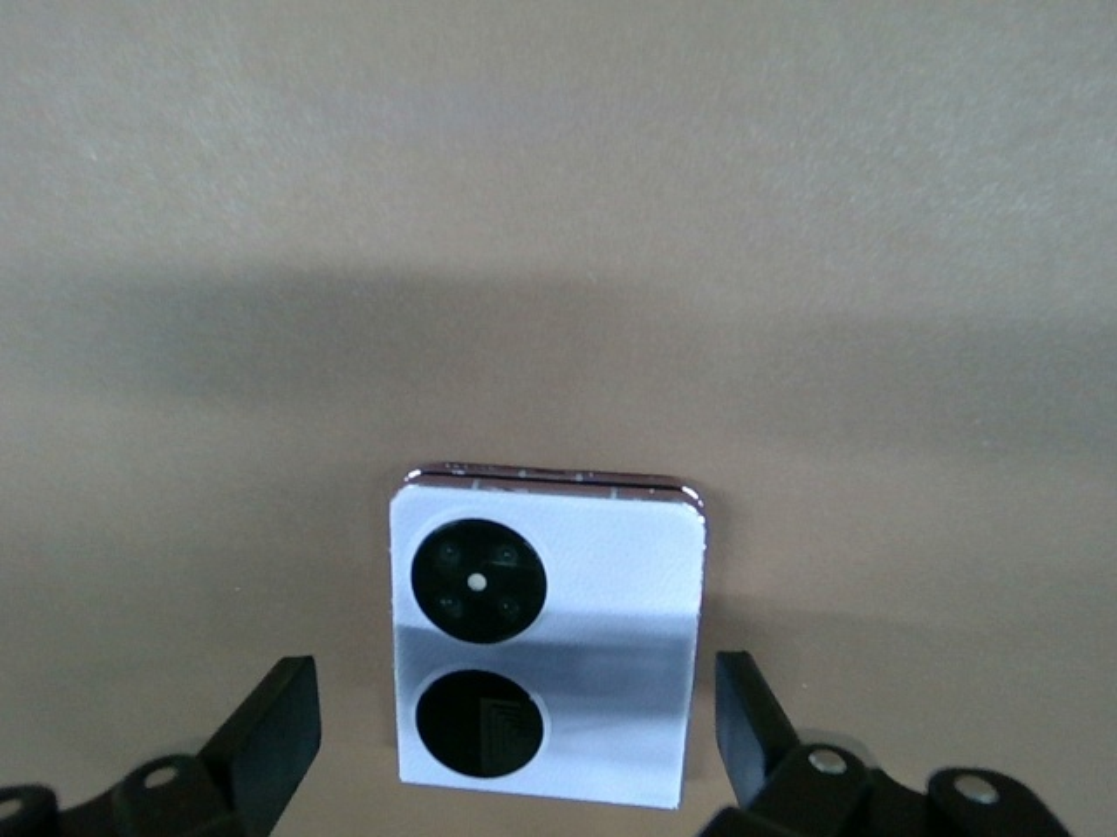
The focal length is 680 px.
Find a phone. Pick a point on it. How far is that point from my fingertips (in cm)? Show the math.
Where the fingertips would meet: at (518, 667), depth: about 16.4 cm
Phone: at (548, 585), depth: about 15.1 cm
Forward = object depth - fingertip depth = 15.1 - 16.4 = -1.3 cm
Right of the fingertips: about 0.8 cm
Down from the fingertips: about -2.3 cm
Total distance = sqrt(forward^2 + right^2 + down^2) = sqrt((-1.3)^2 + 0.8^2 + (-2.3)^2) = 2.8 cm
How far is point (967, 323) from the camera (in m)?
0.146
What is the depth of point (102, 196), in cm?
15.7
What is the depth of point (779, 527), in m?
0.161
